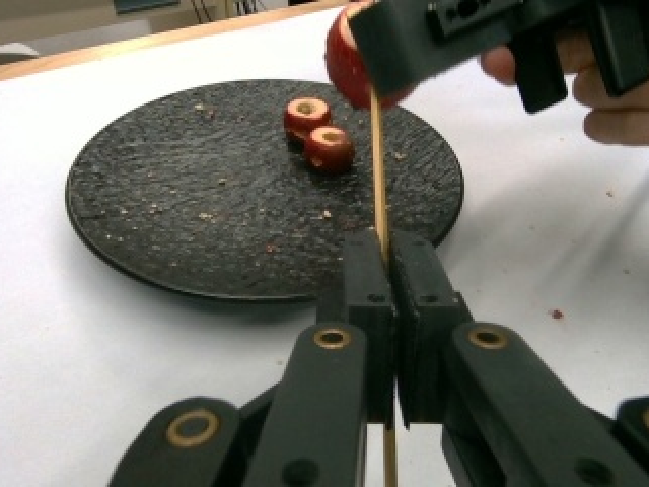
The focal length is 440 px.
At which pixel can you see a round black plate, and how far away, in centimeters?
(213,203), 23.4 centimeters

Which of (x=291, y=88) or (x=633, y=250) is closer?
(x=633, y=250)

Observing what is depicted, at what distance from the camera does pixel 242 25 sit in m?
0.49

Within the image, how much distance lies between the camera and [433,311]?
0.07 m

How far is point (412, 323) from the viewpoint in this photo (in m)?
0.08

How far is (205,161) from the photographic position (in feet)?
0.86

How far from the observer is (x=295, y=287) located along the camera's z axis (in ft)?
0.60

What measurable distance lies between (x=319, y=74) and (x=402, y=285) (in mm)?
345

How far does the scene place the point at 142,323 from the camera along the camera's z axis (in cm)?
19.0

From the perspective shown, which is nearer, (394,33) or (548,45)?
(394,33)

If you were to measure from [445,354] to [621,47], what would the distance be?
11.2cm

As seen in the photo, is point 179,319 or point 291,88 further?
point 291,88

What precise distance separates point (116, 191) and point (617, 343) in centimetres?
24.8

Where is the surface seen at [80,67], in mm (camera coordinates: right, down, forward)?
(-206, -148, 375)

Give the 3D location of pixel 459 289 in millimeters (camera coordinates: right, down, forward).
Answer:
(66, 22, 213)

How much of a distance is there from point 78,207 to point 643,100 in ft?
0.77

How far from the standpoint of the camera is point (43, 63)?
416 mm

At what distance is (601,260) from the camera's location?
0.23 meters

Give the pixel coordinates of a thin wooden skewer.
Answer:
(378, 161)
